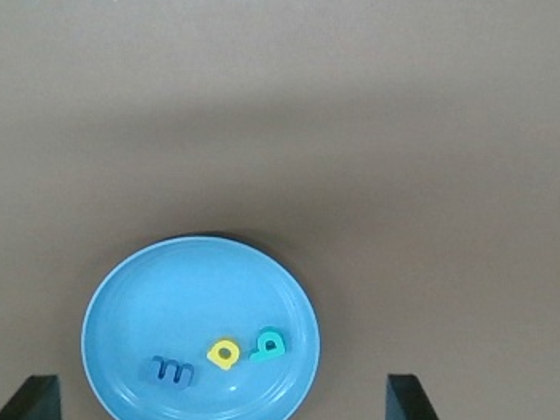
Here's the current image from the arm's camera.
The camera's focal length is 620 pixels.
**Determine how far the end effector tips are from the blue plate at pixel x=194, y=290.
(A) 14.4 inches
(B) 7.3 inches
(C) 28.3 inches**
(A) 14.4 inches

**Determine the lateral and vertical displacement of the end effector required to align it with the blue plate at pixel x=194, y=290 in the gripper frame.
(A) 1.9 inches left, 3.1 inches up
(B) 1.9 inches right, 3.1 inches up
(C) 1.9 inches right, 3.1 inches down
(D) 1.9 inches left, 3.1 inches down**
(D) 1.9 inches left, 3.1 inches down

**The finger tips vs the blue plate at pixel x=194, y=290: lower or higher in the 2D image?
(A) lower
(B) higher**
(A) lower

